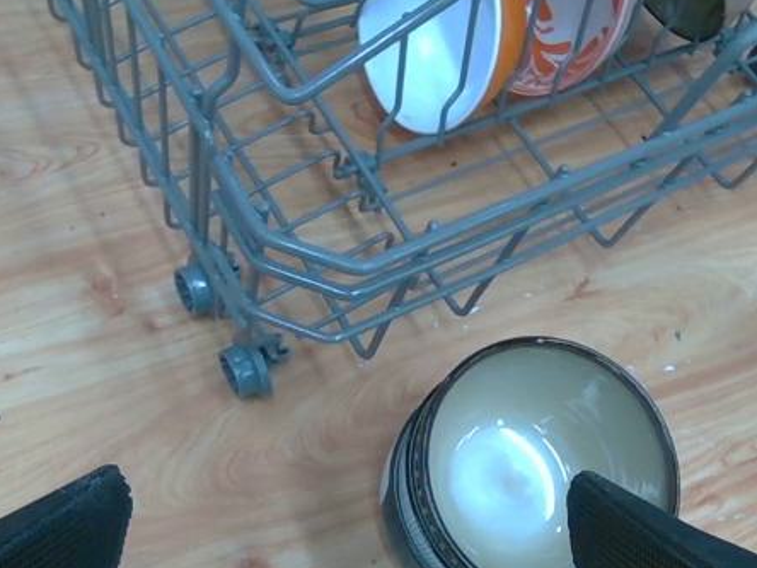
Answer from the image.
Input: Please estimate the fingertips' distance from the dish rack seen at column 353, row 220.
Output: approx 32.1 centimeters
